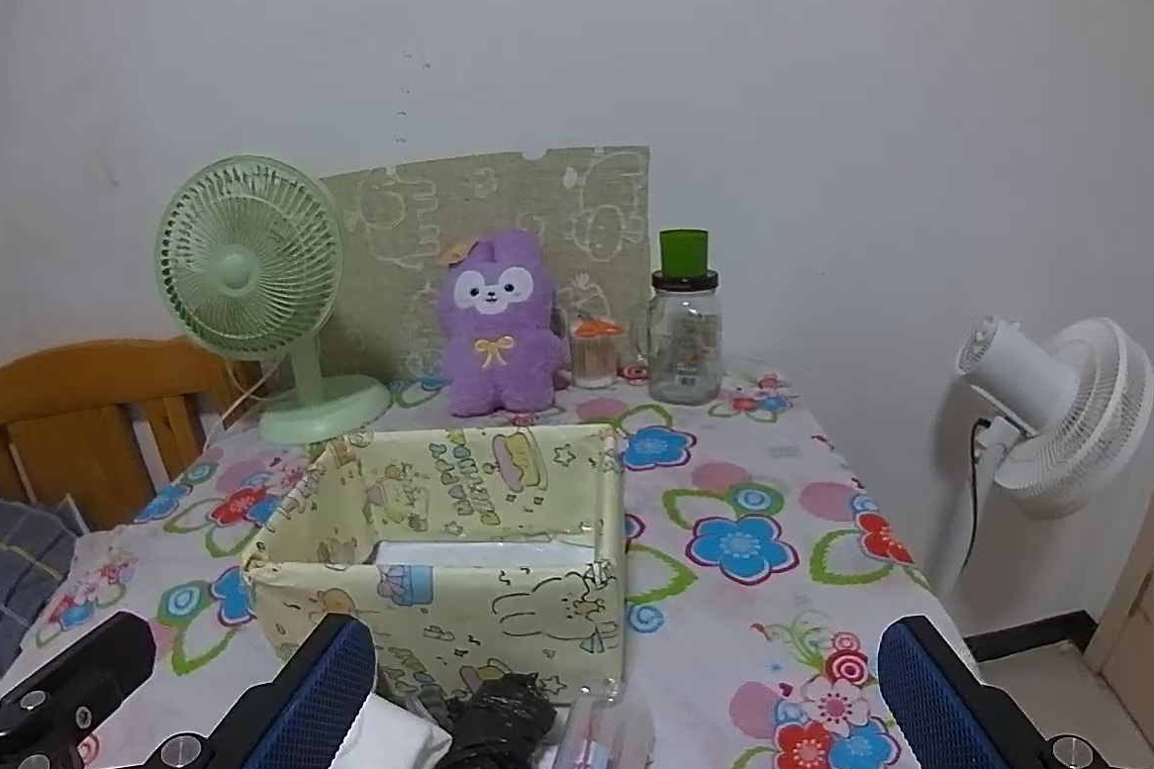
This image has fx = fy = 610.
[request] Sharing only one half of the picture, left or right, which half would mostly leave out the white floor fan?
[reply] left
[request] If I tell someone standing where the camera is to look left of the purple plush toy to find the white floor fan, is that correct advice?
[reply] no
